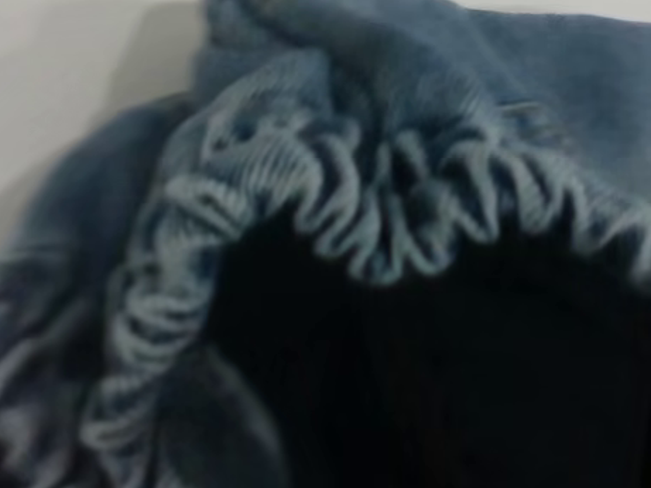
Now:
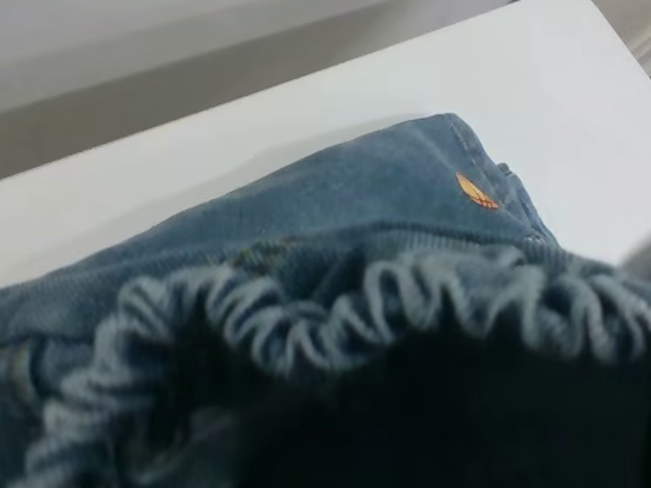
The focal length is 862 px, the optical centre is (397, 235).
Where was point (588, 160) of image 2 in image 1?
out of view
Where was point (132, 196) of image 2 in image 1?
[574, 6]
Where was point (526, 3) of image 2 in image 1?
out of view
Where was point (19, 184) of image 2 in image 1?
out of view
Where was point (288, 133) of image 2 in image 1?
out of view
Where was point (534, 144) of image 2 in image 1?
out of view
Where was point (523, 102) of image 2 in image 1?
out of view
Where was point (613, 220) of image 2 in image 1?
out of view
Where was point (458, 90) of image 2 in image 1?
out of view
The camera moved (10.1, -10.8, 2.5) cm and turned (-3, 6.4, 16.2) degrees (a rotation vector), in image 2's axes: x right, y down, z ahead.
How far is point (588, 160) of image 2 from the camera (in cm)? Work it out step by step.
Match in image 1: out of view, so can't triangulate
Depth ≈ 56.2 cm
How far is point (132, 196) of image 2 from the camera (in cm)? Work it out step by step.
Match in image 1: (574, 6)
Lens distortion: small
With the camera's turn undone = (574, 6) rotated by (3, -6.4, -16.2) degrees = (402, -67)
Shift in x = 402 − 132 = 270 px
Pixels from centre = 402 − 397 = 5 px
Depth = (focal length × move right − pixels from centre × move ahead) ÷ shift = (862 × 10.1 − 5 × 2.5) ÷ 270 = (8706.2 − 12.5) ÷ 270 = 8693.7 ÷ 270 = 32.2 cm
